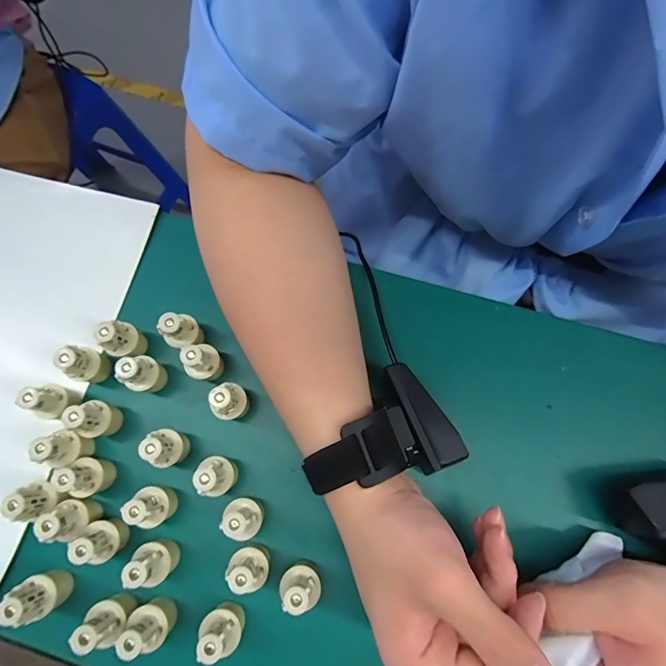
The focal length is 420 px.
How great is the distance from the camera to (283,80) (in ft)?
0.698

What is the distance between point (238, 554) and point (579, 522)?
222 millimetres

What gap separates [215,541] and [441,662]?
15.2 cm

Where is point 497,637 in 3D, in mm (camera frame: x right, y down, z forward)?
(67, 125, 171)

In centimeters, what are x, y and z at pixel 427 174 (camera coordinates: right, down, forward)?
(6.3, -10.6, 27.7)

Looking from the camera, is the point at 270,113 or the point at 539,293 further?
the point at 539,293

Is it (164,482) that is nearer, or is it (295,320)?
(295,320)

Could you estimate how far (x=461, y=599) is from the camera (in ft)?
0.585

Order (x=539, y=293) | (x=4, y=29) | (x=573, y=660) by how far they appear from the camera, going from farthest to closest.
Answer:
(x=4, y=29)
(x=539, y=293)
(x=573, y=660)

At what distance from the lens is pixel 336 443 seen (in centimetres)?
22.3

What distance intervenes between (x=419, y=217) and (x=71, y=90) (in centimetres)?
72.7

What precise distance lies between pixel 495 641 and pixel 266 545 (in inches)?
5.86

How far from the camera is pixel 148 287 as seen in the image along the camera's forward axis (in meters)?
0.320

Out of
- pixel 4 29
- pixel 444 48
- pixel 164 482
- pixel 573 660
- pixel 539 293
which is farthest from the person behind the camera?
pixel 4 29

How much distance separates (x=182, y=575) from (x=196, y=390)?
119mm

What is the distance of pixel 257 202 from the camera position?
0.259 metres

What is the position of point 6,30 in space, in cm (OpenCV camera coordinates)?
(-45.6, -42.2, 58.2)

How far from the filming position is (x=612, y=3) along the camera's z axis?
6.23 inches

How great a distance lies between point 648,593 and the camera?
0.664 feet

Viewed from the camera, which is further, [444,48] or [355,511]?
[355,511]

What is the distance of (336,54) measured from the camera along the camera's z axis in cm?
20.1

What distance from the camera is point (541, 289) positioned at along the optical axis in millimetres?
359

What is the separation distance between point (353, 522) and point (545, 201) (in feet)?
0.704
